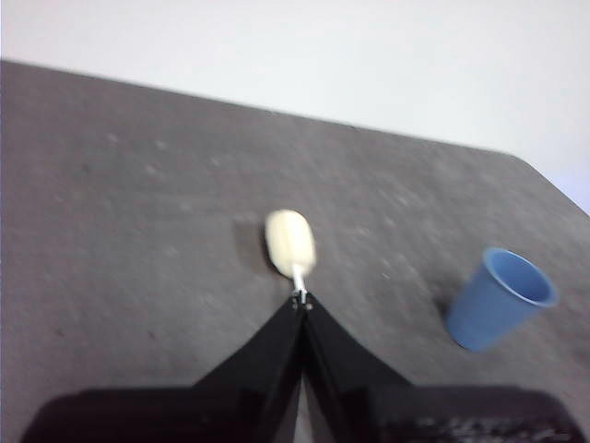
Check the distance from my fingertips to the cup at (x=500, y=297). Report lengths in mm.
Approximately 369 millimeters
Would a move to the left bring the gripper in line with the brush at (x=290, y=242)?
Yes
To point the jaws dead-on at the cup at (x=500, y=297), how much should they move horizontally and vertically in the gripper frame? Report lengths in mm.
Right by 205 millimeters and down by 154 millimeters
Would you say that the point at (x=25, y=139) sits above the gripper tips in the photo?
Yes
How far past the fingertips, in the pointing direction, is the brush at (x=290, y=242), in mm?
Approximately 292 millimeters
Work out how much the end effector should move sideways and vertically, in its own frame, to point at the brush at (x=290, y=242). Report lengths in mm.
Left by 12 millimeters and down by 103 millimeters
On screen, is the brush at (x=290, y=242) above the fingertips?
Yes
